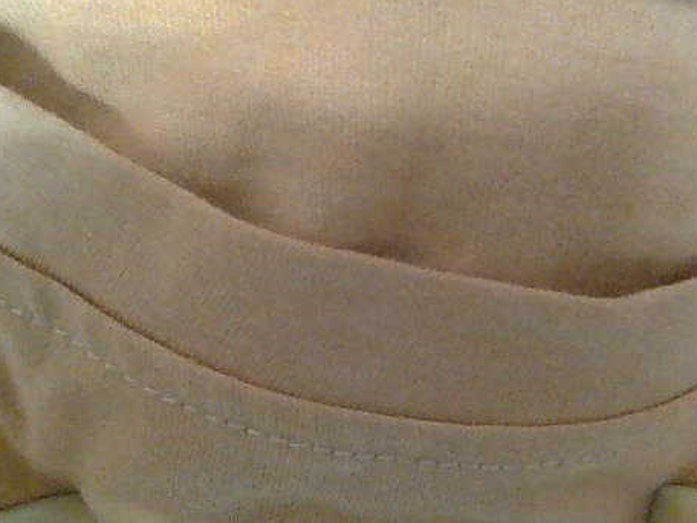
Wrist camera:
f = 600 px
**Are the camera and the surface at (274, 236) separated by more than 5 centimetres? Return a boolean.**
True

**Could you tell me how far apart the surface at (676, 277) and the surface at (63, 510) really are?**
About 9.3 centimetres

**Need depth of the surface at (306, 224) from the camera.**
About 8.0 centimetres

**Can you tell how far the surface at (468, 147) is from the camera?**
About 8.0 centimetres

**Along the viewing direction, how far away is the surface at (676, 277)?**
About 8.4 centimetres

